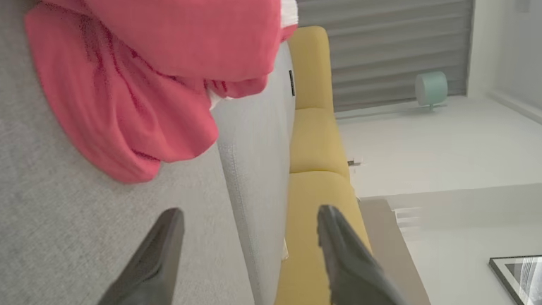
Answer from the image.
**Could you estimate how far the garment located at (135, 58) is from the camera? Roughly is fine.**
Approximately 17 cm.

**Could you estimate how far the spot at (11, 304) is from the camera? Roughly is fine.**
Approximately 12 cm.

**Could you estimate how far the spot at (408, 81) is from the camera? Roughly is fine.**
Approximately 386 cm.

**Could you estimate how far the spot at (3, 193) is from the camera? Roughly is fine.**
Approximately 13 cm.

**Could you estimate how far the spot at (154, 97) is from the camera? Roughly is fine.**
Approximately 19 cm.

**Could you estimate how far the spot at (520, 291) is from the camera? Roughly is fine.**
Approximately 173 cm.

